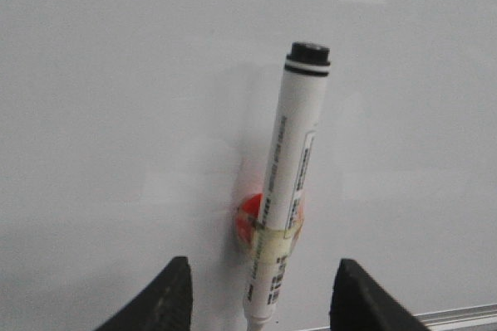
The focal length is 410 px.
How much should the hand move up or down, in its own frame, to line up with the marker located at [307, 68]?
Up by 56 millimeters

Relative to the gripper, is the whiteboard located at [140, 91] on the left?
Yes

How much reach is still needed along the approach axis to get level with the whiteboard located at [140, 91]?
Approx. 56 millimeters

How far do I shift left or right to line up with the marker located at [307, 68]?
Right by 14 millimeters

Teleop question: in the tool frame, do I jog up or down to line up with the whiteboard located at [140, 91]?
Up

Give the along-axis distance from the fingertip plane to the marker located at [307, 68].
Approx. 39 millimeters

